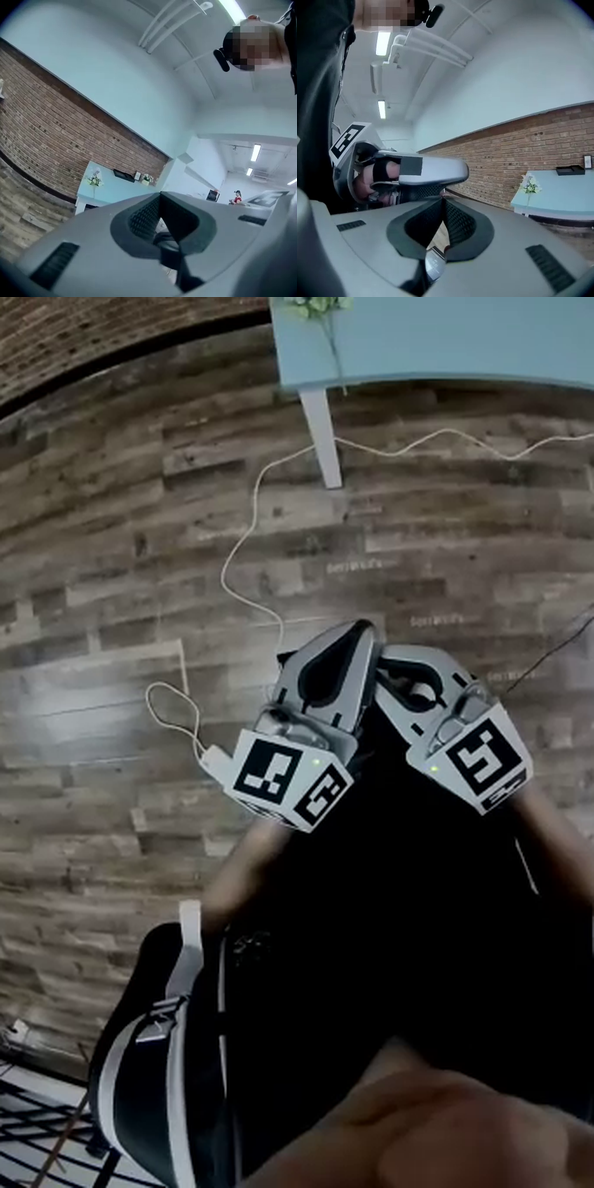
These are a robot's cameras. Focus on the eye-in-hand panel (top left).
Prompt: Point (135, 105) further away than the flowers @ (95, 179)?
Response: yep

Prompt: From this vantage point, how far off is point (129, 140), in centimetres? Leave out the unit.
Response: 137

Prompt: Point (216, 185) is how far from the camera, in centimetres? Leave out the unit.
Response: 341

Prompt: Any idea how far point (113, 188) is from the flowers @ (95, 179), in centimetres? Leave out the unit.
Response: 21

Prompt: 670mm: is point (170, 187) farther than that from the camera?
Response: yep

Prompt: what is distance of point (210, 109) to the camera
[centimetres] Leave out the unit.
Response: 165

